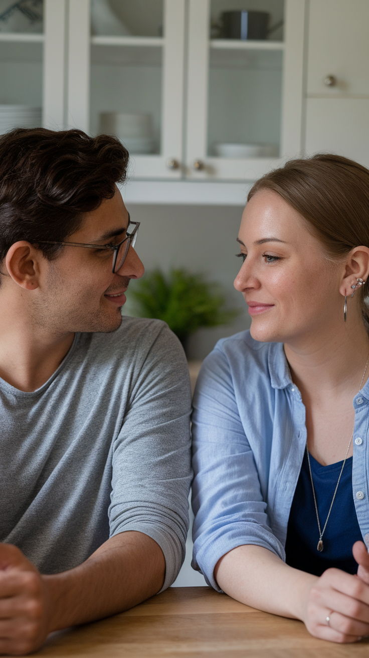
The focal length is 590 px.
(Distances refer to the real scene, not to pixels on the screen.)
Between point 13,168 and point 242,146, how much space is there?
1.38 meters

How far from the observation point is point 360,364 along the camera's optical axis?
1242mm

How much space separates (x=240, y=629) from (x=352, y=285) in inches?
26.7

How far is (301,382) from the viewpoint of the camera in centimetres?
127

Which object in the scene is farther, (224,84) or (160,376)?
(224,84)

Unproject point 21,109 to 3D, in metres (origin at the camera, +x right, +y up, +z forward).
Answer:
(-0.62, 0.83, 2.24)

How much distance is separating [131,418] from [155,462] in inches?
4.7

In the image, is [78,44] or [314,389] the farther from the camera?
[78,44]

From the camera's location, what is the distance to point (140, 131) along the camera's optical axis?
2293mm

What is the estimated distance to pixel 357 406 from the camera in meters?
1.18

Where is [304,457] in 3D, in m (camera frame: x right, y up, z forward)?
(0.24, -0.26, 1.19)

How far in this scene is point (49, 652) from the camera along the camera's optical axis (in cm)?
74

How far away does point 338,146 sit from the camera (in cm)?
228

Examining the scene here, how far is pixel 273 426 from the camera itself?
1.20m

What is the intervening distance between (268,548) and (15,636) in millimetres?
453

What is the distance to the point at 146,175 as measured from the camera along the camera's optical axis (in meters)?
2.29

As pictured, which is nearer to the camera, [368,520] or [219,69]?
[368,520]

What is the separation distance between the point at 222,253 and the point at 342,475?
174 centimetres

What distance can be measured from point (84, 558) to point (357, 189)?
90 cm

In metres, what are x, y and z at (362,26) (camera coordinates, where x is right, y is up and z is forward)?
(0.67, 1.14, 2.24)

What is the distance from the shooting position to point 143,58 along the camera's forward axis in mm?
2279
